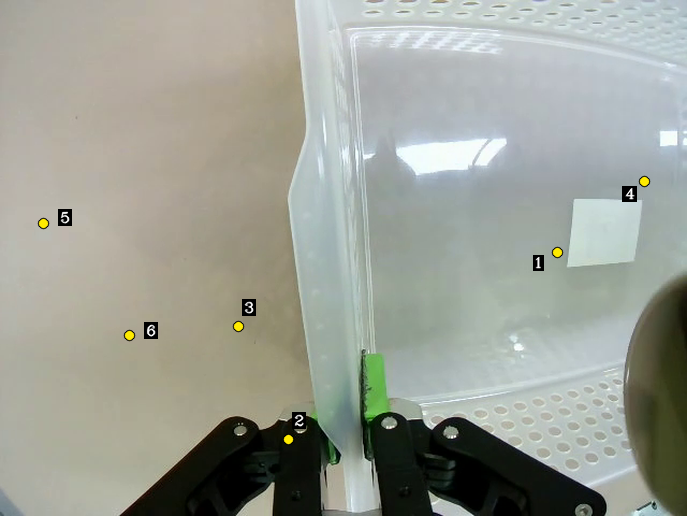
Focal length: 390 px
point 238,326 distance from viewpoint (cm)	18.0
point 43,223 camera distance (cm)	16.0
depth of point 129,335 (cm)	18.3
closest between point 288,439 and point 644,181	point 288,439
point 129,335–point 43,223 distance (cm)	7.7
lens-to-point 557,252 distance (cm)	16.6
